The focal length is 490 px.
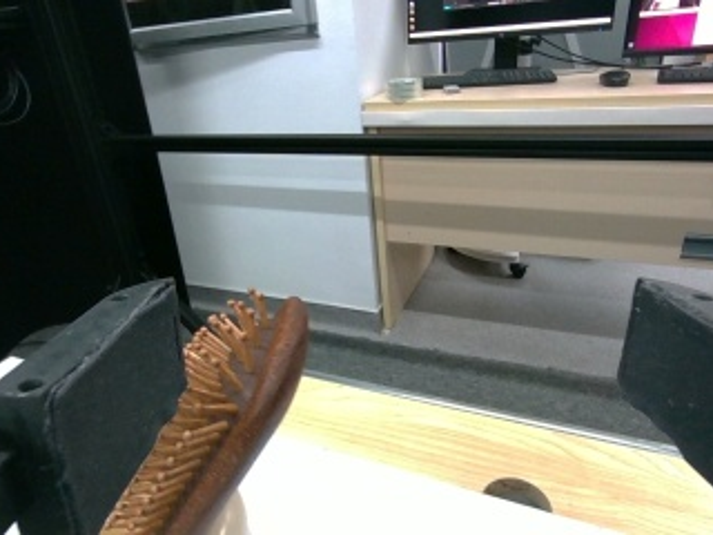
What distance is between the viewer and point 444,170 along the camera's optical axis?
132.5cm

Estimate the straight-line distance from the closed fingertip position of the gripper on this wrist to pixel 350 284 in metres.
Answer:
1.475

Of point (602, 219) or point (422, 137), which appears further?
point (602, 219)

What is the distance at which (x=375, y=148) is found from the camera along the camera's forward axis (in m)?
1.024

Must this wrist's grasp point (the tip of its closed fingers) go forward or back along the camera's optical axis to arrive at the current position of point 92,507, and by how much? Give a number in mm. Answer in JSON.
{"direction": "back", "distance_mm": 45}

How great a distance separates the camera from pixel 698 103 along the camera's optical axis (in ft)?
3.302

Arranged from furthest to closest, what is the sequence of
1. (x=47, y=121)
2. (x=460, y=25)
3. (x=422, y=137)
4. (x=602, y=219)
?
(x=460, y=25), (x=47, y=121), (x=602, y=219), (x=422, y=137)

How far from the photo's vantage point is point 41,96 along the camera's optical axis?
1316mm

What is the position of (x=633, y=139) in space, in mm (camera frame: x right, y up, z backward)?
(480, 222, -831)

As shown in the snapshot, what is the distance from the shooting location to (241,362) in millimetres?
173

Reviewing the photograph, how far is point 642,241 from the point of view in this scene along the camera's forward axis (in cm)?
120.6

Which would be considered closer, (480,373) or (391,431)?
(391,431)

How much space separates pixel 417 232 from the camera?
4.761ft

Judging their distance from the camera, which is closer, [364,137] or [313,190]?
[364,137]

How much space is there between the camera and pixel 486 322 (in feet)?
5.347

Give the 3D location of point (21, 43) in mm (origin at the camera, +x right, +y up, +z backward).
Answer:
(-872, 583, -1251)

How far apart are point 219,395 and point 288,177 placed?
4.509ft

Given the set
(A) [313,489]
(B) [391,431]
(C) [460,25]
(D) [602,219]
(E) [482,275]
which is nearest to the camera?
(A) [313,489]

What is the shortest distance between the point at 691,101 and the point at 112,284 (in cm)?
160.8

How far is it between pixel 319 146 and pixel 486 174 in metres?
0.479

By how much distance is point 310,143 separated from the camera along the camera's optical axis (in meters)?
1.070

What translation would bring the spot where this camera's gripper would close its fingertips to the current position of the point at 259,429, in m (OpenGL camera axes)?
(-0.039, -0.044, -0.040)

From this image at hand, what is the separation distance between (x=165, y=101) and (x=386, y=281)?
2.984 feet

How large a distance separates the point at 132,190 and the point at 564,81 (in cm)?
127.8

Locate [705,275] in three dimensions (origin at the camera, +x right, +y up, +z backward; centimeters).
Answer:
(128.4, -2.9, -176.6)

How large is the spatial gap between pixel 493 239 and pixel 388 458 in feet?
3.466

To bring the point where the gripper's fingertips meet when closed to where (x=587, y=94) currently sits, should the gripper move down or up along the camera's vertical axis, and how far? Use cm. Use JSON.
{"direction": "up", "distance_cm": 41.4}
